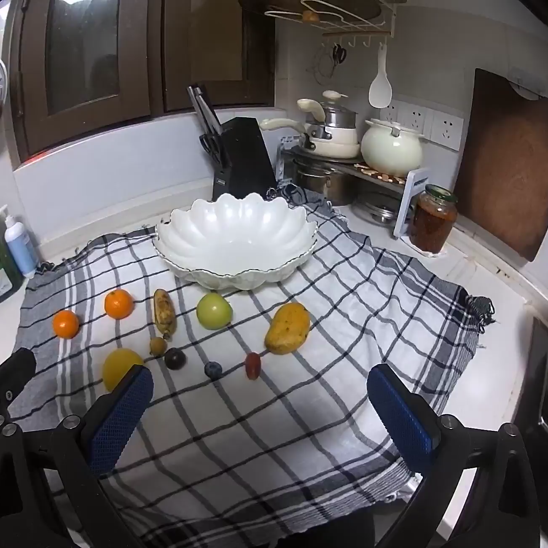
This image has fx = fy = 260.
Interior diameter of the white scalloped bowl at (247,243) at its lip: 27.1 cm
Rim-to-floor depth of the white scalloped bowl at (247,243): 6.4 cm
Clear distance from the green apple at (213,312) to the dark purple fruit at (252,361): 5.4 cm
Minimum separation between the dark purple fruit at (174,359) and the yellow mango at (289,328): 9.9 cm
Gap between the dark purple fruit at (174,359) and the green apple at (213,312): 4.9 cm
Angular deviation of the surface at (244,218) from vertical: 46°
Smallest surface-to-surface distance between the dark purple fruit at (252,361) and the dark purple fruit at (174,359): 7.4 cm
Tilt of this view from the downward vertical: 52°
